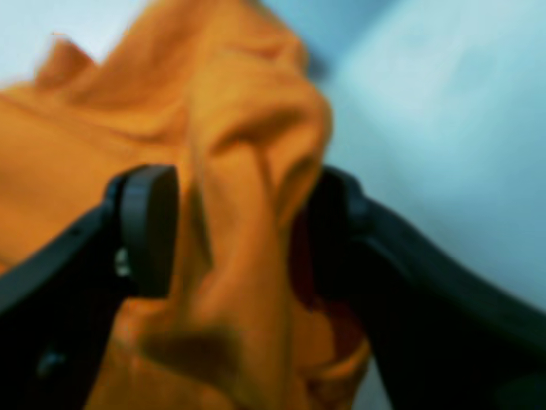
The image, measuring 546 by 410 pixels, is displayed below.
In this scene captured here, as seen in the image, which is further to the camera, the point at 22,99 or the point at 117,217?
the point at 22,99

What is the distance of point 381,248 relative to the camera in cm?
7.6

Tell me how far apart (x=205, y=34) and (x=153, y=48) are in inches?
0.91

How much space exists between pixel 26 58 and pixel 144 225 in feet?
0.522

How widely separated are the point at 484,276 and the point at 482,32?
10.0 centimetres

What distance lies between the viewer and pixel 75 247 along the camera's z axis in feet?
0.224

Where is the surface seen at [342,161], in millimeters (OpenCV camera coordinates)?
(30, -20, 146)

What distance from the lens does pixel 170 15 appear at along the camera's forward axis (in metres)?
0.129

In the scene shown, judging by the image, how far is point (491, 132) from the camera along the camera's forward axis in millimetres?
139

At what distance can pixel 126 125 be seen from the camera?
137mm

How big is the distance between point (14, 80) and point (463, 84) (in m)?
0.224

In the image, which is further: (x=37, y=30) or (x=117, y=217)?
(x=37, y=30)

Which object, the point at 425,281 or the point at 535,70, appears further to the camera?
the point at 535,70

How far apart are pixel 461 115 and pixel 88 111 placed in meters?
0.163

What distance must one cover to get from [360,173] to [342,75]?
44 mm

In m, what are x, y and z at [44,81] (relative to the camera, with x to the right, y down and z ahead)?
(-0.109, -0.059, 0.139)

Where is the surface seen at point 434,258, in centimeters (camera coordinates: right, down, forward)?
(3.4, 1.1, 7.1)

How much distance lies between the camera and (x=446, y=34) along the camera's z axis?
0.139 meters

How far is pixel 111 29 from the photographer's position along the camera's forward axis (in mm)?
157

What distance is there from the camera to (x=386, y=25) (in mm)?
142

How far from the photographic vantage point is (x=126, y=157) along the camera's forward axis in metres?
0.138
